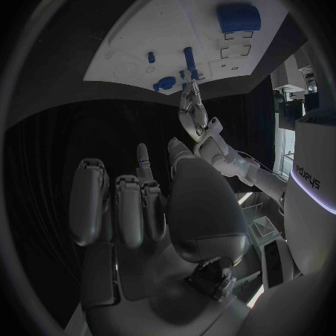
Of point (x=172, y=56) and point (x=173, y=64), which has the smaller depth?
Point (x=172, y=56)
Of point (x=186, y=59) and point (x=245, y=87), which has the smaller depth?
Point (x=186, y=59)
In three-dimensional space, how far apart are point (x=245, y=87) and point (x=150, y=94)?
54.4 centimetres
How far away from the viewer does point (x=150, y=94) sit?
40.3 centimetres
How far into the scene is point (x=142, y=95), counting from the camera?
38.9 centimetres
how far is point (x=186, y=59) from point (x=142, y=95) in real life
29.7 centimetres
